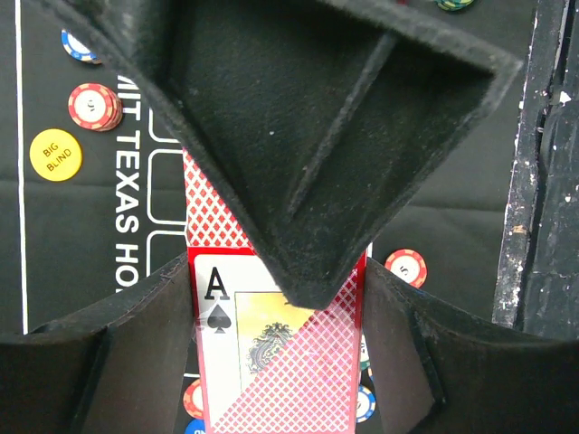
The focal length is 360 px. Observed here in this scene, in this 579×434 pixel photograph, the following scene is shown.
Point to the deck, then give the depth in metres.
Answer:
(281, 371), 0.138 metres

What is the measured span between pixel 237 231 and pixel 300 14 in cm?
7.8

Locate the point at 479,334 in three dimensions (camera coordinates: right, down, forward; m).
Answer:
(0.039, 0.023, 0.070)

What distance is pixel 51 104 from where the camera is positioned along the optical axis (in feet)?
1.096

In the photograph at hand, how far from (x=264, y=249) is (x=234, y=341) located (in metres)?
0.063

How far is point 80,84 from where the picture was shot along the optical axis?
0.332 meters

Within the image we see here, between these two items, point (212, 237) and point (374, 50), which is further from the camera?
point (212, 237)

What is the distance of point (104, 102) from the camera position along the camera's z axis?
0.315 metres

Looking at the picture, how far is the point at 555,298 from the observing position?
1.173 ft

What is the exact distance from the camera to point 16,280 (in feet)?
1.161

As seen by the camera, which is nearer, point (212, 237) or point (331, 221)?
point (331, 221)

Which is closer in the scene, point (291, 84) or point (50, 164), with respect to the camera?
point (291, 84)

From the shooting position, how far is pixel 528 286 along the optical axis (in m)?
0.358

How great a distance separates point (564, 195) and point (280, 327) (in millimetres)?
359

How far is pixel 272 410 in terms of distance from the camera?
0.144 m

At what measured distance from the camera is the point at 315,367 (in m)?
0.138

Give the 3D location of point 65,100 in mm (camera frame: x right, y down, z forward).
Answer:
(-207, -113, 334)

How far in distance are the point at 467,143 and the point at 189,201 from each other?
1.006 feet
